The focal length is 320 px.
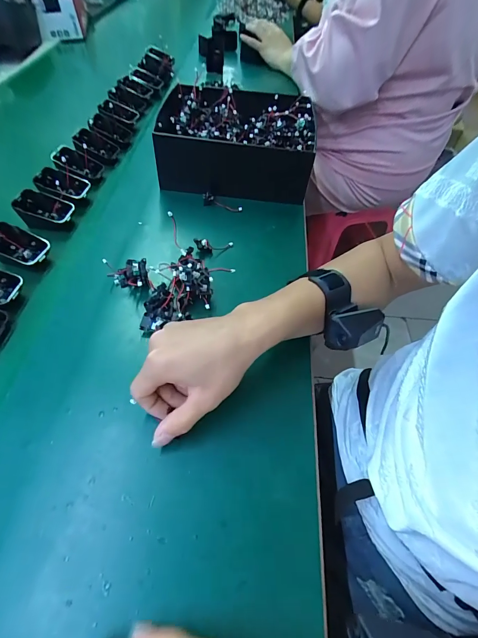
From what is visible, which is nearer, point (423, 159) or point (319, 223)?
point (423, 159)

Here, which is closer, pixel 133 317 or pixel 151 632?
pixel 151 632

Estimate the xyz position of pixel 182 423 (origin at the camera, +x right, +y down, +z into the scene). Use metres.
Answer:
(-0.048, 0.089, 0.273)

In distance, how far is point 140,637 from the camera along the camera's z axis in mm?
208

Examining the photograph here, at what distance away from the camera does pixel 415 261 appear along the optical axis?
312 millimetres

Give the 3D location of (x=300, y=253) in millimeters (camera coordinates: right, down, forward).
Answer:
(89, -95, 466)

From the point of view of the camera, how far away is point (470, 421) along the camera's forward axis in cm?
27.7

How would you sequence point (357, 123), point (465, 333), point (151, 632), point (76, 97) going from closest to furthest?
point (151, 632) → point (465, 333) → point (357, 123) → point (76, 97)

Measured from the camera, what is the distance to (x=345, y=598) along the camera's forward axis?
304 millimetres

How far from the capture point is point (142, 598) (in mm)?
230

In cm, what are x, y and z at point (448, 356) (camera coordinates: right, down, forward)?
(18.1, 3.3, 27.8)

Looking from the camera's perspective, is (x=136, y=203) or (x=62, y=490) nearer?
(x=62, y=490)

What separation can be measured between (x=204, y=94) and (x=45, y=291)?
42.6 cm

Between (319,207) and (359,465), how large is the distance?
77.6 centimetres

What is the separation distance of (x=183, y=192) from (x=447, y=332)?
0.418 m

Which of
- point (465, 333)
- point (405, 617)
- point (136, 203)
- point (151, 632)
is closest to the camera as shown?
point (151, 632)

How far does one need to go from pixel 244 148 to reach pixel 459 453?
0.438 metres

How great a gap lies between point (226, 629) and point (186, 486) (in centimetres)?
9.7

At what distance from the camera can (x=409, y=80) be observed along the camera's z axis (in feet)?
2.292

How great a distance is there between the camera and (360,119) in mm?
763

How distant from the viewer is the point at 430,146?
0.813 meters

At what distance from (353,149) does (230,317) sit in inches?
29.73

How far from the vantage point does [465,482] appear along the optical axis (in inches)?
11.06
